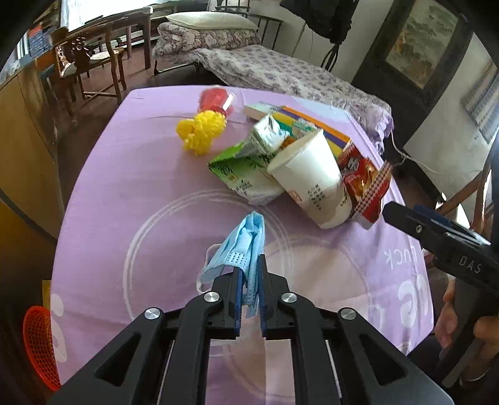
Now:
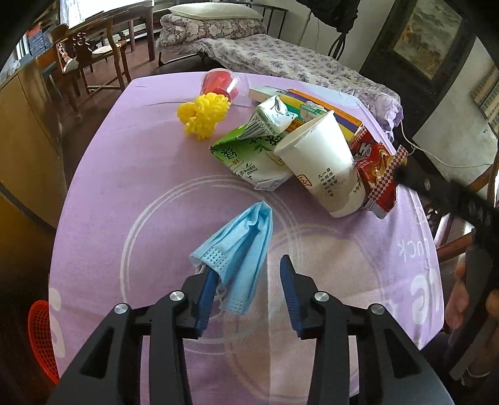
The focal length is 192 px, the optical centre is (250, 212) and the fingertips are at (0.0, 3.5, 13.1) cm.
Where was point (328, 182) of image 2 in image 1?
[316, 197]
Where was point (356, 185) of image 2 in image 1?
[342, 199]
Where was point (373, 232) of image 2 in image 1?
[359, 242]
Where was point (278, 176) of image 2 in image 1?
[271, 191]
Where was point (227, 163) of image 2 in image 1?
[223, 179]
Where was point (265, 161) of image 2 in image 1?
[258, 177]
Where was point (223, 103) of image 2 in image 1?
[220, 121]
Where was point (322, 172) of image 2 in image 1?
[311, 188]
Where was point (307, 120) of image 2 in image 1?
[299, 137]
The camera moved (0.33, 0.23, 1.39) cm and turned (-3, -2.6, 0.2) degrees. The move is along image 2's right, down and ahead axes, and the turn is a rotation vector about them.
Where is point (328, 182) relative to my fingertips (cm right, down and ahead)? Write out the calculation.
Match in image 1: (316, 197)
Lens distortion: small
Without the rotation = (316, 197) rotated by (3, 2.6, -0.2) degrees = (326, 186)
Disparity in y = 186 - 182 = 4 px, too small to triangulate
Depth ≈ 13.8 cm
Right of the camera ≈ 6.0 cm
Down from the camera ≈ -2.3 cm
Offset = (right, down, depth) - fingertips = (6.0, -2.3, 13.8) - (0.0, 3.5, 13.1) = (6.0, -5.8, 0.7) cm
Between the fingers? no
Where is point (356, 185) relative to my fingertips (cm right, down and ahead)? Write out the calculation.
Match in image 1: (342, 199)
Lens distortion: too large to triangulate
Depth ≈ 14.5 cm
Right of the camera ≈ 9.0 cm
Down from the camera ≈ -2.3 cm
Offset = (right, down, depth) - fingertips = (9.0, -2.3, 14.5) - (0.0, 3.5, 13.1) = (9.0, -5.8, 1.4) cm
Between the fingers? no
